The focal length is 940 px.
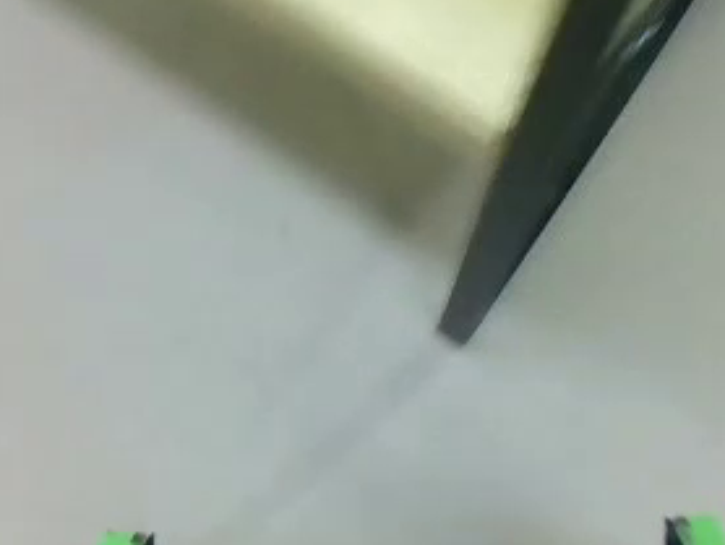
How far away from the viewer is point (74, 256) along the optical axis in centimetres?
32.6

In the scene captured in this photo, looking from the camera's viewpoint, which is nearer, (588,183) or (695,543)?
(695,543)

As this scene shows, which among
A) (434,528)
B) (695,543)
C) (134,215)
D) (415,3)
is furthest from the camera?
(134,215)

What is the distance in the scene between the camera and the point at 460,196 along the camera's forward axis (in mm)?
330

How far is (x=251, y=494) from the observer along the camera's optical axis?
12.15 inches

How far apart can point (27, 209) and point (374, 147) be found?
0.13 m

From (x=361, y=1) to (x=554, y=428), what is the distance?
7.43 inches

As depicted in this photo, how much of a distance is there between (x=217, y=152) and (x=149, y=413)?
0.314 feet

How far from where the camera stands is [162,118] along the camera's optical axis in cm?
33.6

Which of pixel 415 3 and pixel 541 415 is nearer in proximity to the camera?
pixel 415 3

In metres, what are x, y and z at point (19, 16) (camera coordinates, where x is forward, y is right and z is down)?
(0.346, -0.135, -0.101)

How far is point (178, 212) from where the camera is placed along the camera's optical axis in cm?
32.9

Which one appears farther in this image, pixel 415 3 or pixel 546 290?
pixel 546 290

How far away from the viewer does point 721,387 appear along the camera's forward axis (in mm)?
314

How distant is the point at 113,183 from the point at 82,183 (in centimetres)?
1.2

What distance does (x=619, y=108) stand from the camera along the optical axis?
33.1cm

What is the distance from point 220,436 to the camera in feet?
1.03

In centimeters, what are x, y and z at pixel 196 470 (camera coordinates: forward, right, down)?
(31.0, -5.6, 6.7)

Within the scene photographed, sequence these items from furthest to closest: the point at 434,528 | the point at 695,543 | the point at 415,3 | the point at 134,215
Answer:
the point at 134,215 → the point at 434,528 → the point at 415,3 → the point at 695,543

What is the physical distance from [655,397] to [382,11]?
198mm

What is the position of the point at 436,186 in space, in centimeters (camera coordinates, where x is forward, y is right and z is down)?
(33.0, 2.6, -3.0)

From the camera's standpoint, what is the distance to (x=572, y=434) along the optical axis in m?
0.31

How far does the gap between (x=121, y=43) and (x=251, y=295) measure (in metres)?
0.11
